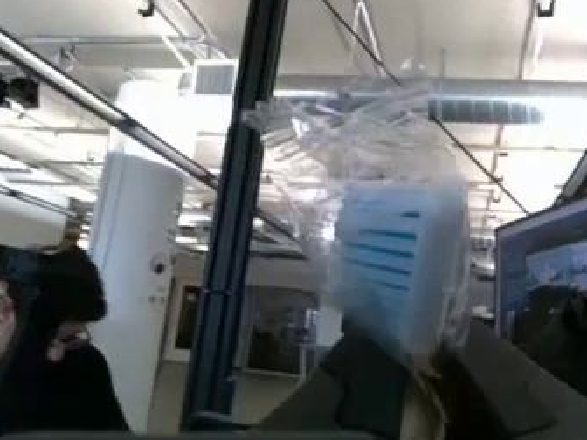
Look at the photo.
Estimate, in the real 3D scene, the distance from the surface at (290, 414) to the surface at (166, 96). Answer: 4.20 meters
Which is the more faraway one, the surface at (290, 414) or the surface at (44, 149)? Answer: Probably the surface at (44, 149).
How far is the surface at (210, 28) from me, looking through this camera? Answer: Depth: 3.70 meters.
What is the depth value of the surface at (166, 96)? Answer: Its depth is about 4.08 meters.
